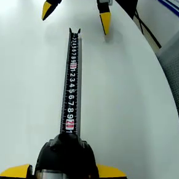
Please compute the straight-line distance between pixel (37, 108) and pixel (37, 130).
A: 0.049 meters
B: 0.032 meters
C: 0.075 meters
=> B
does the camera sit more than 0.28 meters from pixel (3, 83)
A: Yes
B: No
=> B
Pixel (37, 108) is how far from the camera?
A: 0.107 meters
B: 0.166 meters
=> B
